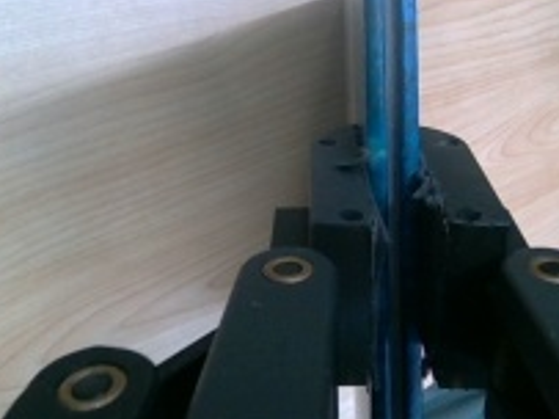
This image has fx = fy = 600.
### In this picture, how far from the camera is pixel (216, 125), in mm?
about 335 millimeters

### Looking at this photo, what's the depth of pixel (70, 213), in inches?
about 12.1 inches

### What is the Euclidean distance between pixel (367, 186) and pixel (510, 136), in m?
about 0.374 meters

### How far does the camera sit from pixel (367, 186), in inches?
about 3.7 inches

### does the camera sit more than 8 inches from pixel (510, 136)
yes

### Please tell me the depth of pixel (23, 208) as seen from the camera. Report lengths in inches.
about 11.7 inches

